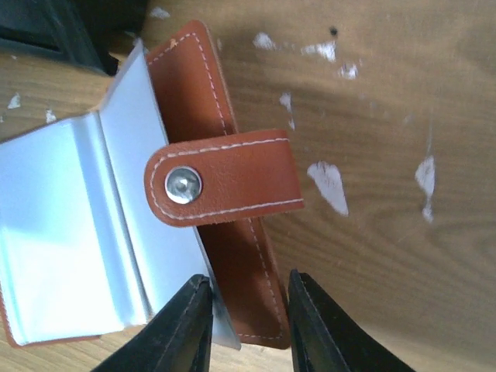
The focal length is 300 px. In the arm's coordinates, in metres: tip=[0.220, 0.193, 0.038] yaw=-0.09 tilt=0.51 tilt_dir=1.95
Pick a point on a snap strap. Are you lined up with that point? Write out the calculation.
Snap strap: pixel (225, 182)
Where the gripper would land: (250, 291)
Error right in the image ≈ 0.001 m
Error up in the image ≈ 0.034 m
Image right, in the arm's axes = (cos(yaw), sin(yaw)) = (cos(-0.09), sin(-0.09)) = (0.996, -0.090)
Image up, in the arm's axes = (-sin(yaw), cos(yaw)) = (0.090, 0.996)
Move = error right · image right + error up · image up = 0.001 · (0.996, -0.090) + 0.034 · (0.090, 0.996) = (0.004, 0.034) m
Goal = tip + move = (0.220, 0.193) + (0.004, 0.034) = (0.224, 0.227) m
Length of the move = √(0.004² + 0.034²) = 0.034 m
Lined up (within 0.02 m)? 0.034 ≥ 0.02, so no
